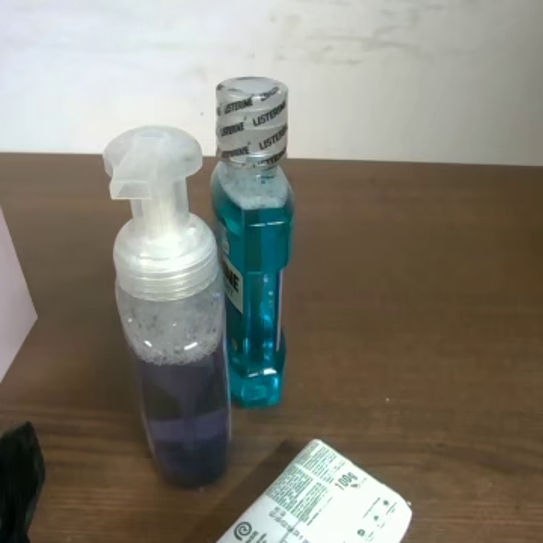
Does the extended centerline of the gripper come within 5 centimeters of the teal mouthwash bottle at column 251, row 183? Yes
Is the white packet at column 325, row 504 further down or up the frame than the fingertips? Down
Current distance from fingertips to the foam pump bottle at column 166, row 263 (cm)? 10.3 centimeters
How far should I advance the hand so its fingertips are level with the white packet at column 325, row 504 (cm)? 7.5 centimeters
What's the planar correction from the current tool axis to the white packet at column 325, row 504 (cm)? 2.1 centimeters to the right, 10.5 centimeters down
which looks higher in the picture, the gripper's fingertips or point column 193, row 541 The gripper's fingertips
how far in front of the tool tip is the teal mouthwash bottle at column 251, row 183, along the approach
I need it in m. 0.139 meters
